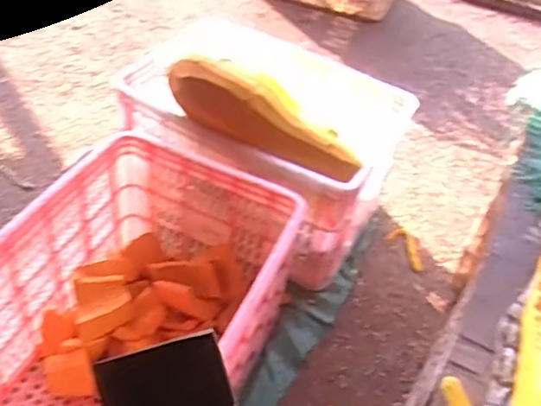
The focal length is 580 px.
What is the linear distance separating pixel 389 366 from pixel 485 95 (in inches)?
45.00

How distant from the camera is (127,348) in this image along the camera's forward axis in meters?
0.934

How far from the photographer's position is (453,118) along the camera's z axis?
5.450 feet

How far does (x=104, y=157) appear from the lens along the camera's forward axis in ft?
3.126

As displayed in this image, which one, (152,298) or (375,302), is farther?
(375,302)

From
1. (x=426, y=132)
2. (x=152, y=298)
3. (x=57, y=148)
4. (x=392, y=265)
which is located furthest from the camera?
(x=426, y=132)

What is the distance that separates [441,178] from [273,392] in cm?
74.4

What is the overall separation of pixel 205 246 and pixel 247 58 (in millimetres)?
516

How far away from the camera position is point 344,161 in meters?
0.986

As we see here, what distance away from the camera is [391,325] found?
1084 millimetres

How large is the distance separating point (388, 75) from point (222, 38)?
0.615 m

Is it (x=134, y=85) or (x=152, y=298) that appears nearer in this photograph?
(x=152, y=298)

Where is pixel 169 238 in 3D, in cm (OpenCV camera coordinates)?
(-19.2, 6.8, 110.0)

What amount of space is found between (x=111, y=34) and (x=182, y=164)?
103.9cm

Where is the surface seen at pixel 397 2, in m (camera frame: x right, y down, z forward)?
(0.502, -0.792, 2.278)

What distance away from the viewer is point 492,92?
1857 millimetres

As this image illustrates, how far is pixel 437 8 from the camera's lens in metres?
2.382

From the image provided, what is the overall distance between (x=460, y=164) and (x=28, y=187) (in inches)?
41.02

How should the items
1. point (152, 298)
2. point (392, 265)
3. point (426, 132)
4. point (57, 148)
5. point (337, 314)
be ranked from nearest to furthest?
point (152, 298) < point (337, 314) < point (392, 265) < point (57, 148) < point (426, 132)

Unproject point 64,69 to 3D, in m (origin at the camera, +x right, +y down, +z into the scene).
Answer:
(-0.584, -0.379, 1.638)

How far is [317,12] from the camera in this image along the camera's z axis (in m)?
2.057

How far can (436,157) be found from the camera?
4.878ft

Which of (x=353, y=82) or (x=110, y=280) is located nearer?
(x=110, y=280)
